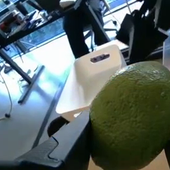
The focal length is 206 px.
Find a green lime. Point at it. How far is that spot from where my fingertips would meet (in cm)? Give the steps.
Where the fingertips would meet: pixel (130, 119), depth: about 11.0 cm
Green lime: pixel (135, 117), depth: about 8.3 cm
Forward = object depth - fingertip depth = 8.3 - 11.0 = -2.7 cm
Right of the fingertips: about 0.0 cm
Down from the fingertips: about -0.6 cm
Total distance = sqrt(forward^2 + right^2 + down^2) = sqrt((-2.7)^2 + 0.0^2 + (-0.6)^2) = 2.8 cm
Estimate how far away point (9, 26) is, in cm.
214.4
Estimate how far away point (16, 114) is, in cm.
249.4
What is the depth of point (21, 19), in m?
2.108
